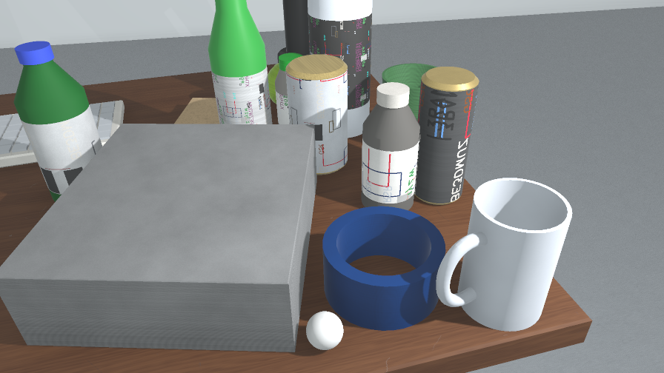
Camera distance of the box at (173, 243)? No need to be exact. Say it as you would aloud.

thirty-seven centimetres

Give me the depth of pixel (387, 169). No need to be exact. Say it as you would aloud.

forty-eight centimetres

Does the can at (444, 132) lie beyond 20 centimetres of the camera?

yes

Please report the distance between the lens and pixel (10, 96). No need to be exact. Say it as you would aloud.

seventy-eight centimetres

The mug at (507, 253) — depth? No need to be exact. Say it as you would aloud.

thirty-five centimetres

Between pixel (439, 191) and pixel (618, 134), what's closest to the camera?

pixel (439, 191)

Give me the range from the camera to pixel (170, 306). No need to be exact. Say it as you would aloud.

thirty-five centimetres

